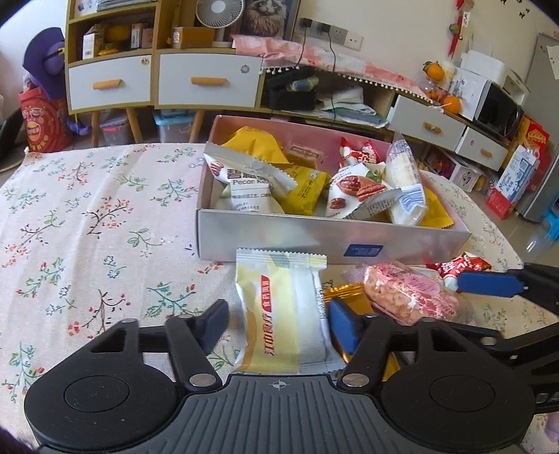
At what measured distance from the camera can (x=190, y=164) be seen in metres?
0.286

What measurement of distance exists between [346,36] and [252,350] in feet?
4.360

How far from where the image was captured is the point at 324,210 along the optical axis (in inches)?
9.78

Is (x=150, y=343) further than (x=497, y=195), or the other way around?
(x=497, y=195)

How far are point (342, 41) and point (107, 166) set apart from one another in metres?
1.198

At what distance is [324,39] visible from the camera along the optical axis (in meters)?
0.912

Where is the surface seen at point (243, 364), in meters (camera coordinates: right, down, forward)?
(-0.021, 0.069, 0.135)

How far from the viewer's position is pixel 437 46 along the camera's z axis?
92.4 cm

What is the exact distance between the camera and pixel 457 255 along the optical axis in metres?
0.256

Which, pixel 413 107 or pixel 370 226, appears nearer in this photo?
pixel 370 226

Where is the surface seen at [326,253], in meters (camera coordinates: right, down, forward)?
(0.034, 0.009, 0.196)

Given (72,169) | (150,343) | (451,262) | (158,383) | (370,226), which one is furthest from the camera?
(72,169)

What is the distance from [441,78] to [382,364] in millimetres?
1517

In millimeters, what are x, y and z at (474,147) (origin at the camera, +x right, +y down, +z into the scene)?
(1055, -511, 1060)

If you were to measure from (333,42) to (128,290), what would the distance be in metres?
1.285

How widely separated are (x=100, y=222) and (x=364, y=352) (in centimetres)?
23.4

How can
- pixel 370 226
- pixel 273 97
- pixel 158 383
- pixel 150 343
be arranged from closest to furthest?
pixel 158 383 < pixel 150 343 < pixel 370 226 < pixel 273 97

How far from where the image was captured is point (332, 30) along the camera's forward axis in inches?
35.02

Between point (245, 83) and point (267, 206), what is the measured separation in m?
0.835

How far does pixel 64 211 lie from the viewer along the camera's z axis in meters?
0.196

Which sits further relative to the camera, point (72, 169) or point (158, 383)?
point (72, 169)

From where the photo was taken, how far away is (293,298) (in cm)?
15.6

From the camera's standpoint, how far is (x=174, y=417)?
45 millimetres
